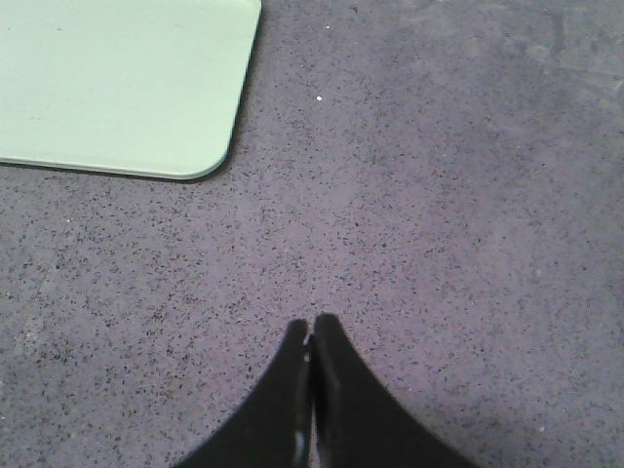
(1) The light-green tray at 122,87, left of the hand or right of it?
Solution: Left
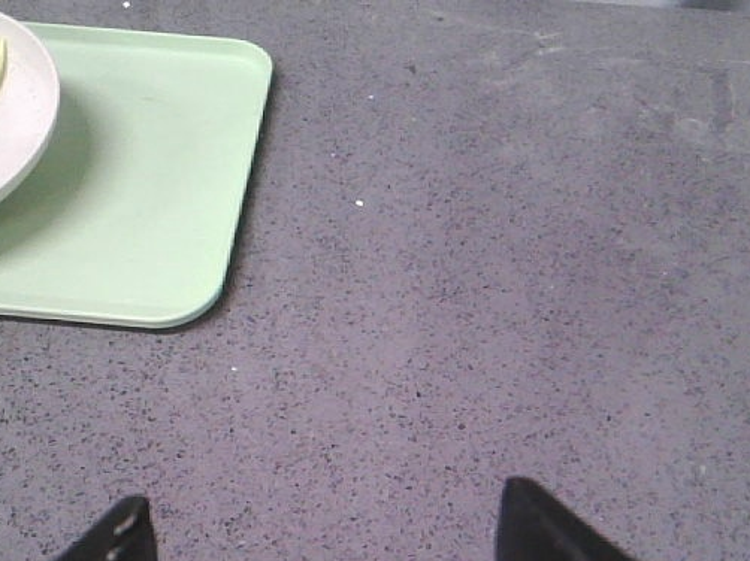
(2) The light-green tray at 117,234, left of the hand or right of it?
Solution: Left
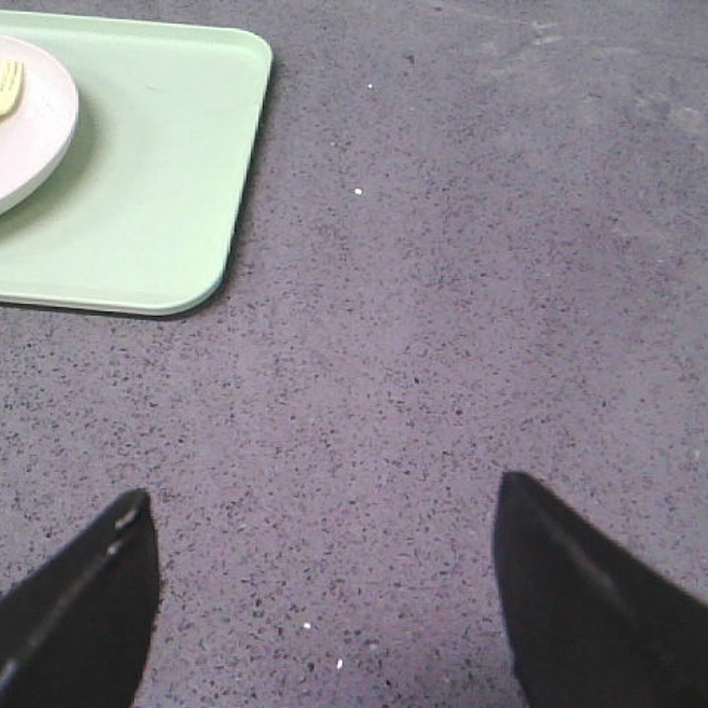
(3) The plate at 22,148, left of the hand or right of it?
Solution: Left
